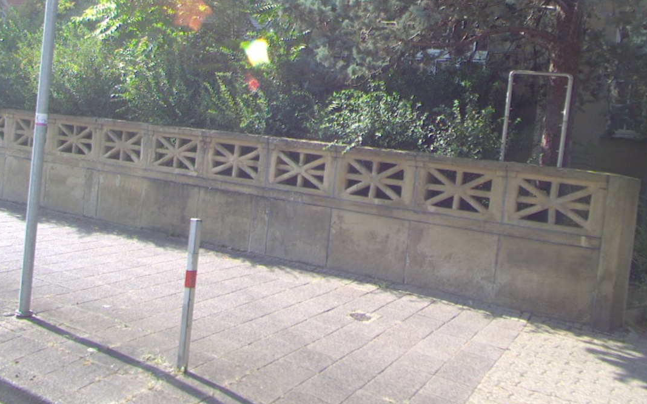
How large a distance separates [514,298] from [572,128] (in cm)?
197

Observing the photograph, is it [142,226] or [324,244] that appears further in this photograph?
[142,226]

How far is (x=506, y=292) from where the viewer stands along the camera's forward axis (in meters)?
6.02

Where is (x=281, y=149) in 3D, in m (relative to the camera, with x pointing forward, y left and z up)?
(7.08, 0.50, 0.61)

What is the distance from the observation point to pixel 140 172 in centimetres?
799

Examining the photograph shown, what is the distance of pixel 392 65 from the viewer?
28.0ft

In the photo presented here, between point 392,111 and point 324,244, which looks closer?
point 324,244

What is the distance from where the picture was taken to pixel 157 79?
27.8 ft

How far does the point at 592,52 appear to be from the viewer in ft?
22.2

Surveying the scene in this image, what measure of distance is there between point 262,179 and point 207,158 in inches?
34.7

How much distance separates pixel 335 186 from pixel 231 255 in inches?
58.4

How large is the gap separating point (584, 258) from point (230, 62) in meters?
5.66

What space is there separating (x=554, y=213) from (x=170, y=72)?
19.3 feet

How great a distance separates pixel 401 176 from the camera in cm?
701

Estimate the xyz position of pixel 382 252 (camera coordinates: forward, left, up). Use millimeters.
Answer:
(6552, -640, -522)

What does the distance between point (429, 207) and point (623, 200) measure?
6.01 feet

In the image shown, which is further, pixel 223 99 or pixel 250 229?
pixel 223 99

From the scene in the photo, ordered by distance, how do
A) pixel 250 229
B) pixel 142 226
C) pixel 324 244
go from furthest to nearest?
pixel 142 226, pixel 250 229, pixel 324 244

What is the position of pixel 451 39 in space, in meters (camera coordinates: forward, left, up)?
(6.59, -1.43, 1.75)

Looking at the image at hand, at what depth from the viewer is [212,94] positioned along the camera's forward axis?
796 centimetres

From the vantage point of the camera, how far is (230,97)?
25.4 ft

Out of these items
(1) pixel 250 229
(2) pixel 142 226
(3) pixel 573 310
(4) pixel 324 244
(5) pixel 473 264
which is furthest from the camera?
(2) pixel 142 226

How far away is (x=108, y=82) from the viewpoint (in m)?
8.65
